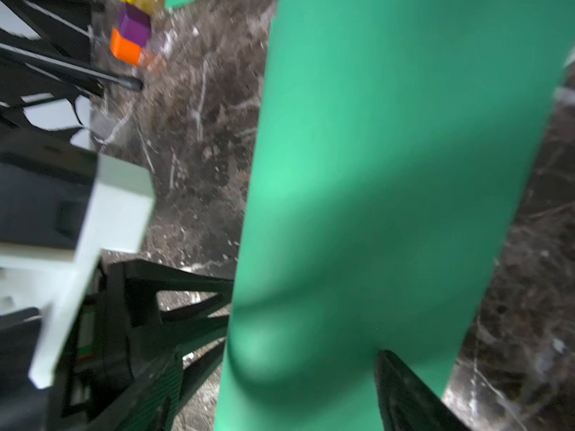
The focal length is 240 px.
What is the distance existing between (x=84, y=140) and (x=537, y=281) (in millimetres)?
766

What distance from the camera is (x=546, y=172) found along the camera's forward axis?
92mm

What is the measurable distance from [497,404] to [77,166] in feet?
0.58

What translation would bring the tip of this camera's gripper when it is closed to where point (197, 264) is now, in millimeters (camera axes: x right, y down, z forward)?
(-87, -6, 145)

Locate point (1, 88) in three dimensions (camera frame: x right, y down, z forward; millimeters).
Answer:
(-571, -237, 456)

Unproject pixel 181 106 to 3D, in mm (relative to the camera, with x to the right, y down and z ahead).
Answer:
(-118, -112, 264)

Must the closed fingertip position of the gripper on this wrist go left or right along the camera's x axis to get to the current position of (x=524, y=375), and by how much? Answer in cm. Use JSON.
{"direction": "right", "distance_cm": 9.3}

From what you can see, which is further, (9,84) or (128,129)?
(9,84)

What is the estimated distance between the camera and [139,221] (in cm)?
8.9

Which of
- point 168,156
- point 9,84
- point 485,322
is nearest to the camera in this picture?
point 485,322

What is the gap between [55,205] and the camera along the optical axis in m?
0.08

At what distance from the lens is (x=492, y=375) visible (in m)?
0.10

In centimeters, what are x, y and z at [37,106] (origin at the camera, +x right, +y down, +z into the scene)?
(-53.9, -21.9, 49.7)

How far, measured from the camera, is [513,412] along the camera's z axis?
0.10 m

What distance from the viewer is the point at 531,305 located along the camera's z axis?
93 millimetres

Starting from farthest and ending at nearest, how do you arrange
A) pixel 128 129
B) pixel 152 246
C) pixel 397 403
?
1. pixel 128 129
2. pixel 152 246
3. pixel 397 403

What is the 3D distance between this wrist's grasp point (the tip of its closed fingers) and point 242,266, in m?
0.04

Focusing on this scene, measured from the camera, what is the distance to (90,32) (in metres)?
0.54

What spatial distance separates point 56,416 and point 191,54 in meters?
0.28

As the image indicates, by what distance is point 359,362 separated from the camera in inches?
3.92

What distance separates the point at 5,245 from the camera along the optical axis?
7.5 centimetres

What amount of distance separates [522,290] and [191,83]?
29.0 centimetres

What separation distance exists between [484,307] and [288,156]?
97 millimetres

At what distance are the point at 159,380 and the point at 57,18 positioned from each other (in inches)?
31.05

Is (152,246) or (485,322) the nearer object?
(485,322)

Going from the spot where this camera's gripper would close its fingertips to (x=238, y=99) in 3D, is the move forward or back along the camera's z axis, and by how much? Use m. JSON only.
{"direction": "forward", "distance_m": 0.107}

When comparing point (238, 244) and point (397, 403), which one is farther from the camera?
point (238, 244)
